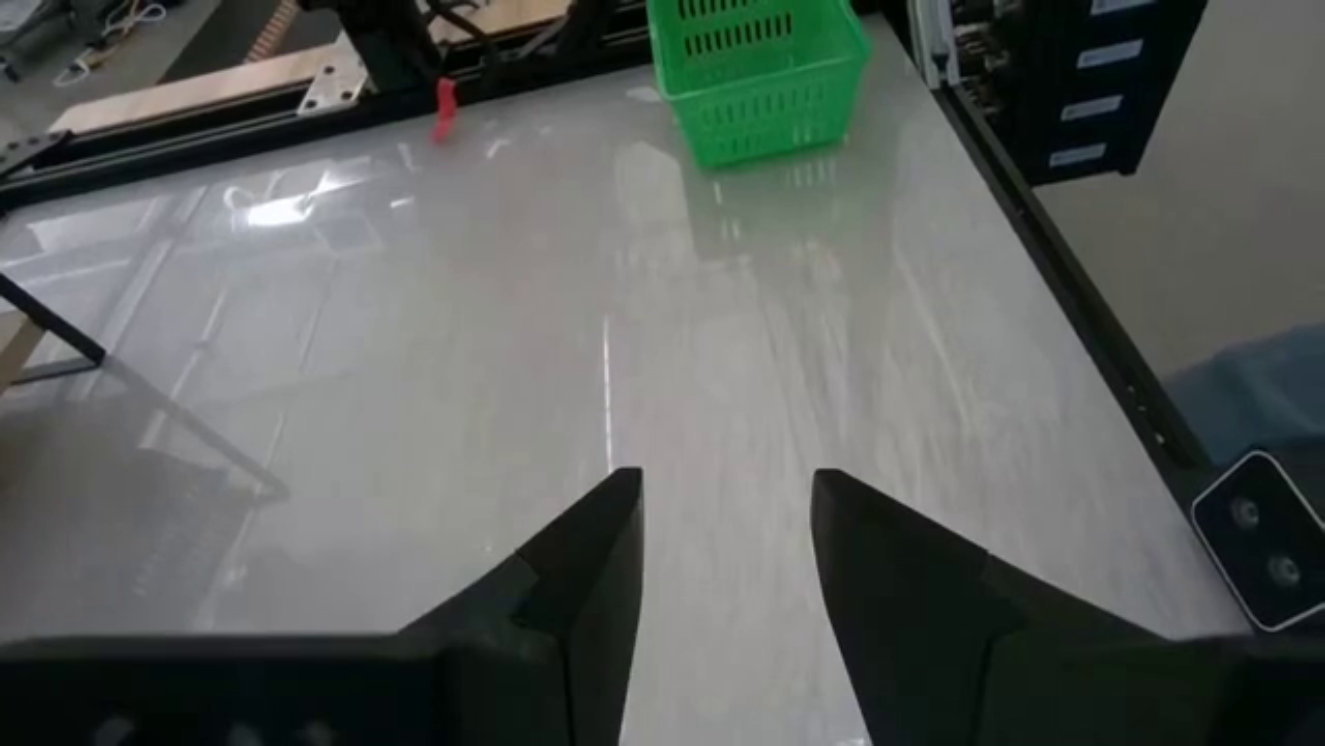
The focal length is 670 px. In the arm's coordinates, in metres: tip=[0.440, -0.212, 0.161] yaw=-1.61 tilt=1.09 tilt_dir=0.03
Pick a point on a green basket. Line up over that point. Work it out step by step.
Green basket: pixel (783, 90)
Going straight down, the gripper lands at: (762, 738)
Offset right in the picture ≈ 0.042 m
Offset up in the picture ≈ 0.288 m
Picture right, in the arm's axes = (cos(yaw), sin(yaw)) = (cos(-1.61), sin(-1.61)) = (-0.039, -0.999)
Picture up, in the arm's axes = (-sin(yaw), cos(yaw)) = (0.999, -0.039)
Move = offset right × picture right + offset up × picture up = 0.042 × (-0.039, -0.999) + 0.288 × (0.999, -0.039) = (0.286, -0.053) m
New position = tip + move = (0.440, -0.212) + (0.286, -0.053) = (0.726, -0.265) m
Length of the move = √(0.286² + (-0.053)²) = 0.291 m
Lined up before moving (within 0.02 m)? 0.291 ≥ 0.02, so no
